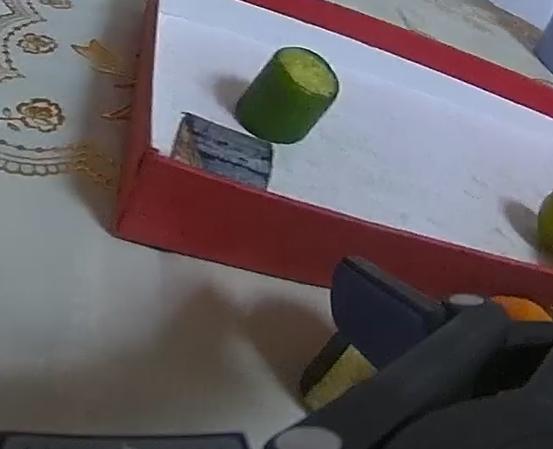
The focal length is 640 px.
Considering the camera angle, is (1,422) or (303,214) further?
(303,214)

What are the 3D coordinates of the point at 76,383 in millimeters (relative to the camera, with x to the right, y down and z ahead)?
(-47, 40, 149)

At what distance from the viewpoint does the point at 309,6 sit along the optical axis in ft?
1.116

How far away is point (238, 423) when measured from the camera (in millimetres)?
161

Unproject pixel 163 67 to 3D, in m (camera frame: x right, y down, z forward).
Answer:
(-0.050, -0.071, 0.279)

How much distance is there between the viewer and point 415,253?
20.4cm

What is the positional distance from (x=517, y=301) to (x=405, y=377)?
114 millimetres

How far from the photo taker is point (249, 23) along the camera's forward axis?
1.102 ft

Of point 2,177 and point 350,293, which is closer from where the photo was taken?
point 350,293

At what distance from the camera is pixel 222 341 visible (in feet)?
0.593

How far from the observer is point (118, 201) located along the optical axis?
19.5 centimetres

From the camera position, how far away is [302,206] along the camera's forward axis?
0.188 metres

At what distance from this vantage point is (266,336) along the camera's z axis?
0.189 metres

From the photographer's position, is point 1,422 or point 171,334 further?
point 171,334

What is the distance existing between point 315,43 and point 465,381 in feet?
0.945

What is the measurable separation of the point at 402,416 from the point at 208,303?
12.0 centimetres

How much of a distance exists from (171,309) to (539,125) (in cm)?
32.4

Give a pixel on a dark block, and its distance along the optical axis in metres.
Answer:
(224, 151), 0.189 metres
